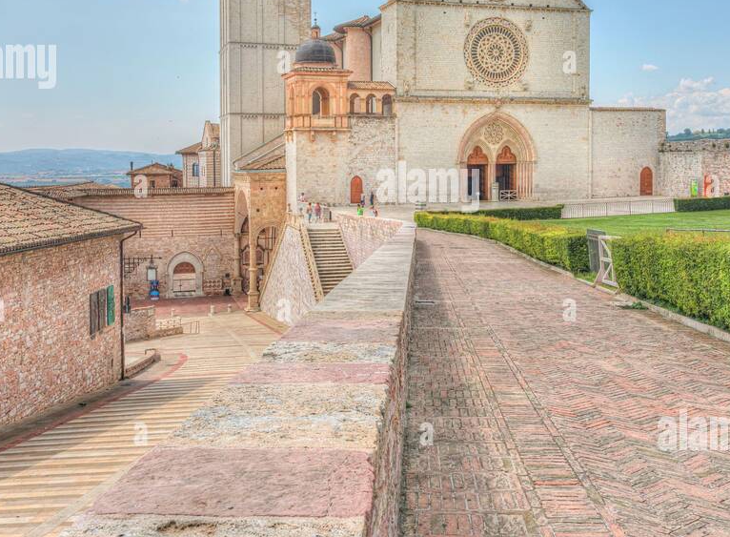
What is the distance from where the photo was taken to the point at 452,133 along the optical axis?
42.7 meters

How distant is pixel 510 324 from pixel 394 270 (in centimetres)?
204

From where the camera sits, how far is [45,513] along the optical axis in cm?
895

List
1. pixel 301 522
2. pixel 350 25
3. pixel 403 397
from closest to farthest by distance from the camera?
pixel 301 522, pixel 403 397, pixel 350 25

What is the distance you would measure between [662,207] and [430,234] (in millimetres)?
14343

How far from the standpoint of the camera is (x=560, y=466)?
5.64 metres

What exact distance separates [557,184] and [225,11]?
108 feet

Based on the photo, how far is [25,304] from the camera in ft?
46.5

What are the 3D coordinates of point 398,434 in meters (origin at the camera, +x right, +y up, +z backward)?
(0.25, -1.17, -5.38)

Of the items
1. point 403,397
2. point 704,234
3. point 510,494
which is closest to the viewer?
point 510,494

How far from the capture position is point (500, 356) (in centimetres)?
938

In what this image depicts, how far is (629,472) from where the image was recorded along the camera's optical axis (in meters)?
5.51

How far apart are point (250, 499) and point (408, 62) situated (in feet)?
136

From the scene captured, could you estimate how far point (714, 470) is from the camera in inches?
217

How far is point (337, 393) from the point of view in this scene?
12.9 ft

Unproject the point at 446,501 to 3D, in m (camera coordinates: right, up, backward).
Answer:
(0.54, -1.52, -5.01)

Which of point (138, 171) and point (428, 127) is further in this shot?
point (138, 171)

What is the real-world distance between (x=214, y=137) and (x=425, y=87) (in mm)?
33767

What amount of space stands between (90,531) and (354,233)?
26085 millimetres

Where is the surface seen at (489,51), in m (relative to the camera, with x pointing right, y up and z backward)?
(7.24, 12.61, -42.91)

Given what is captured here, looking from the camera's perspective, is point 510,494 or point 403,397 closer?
point 510,494

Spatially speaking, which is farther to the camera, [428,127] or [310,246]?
[428,127]

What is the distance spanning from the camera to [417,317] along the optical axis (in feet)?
40.0
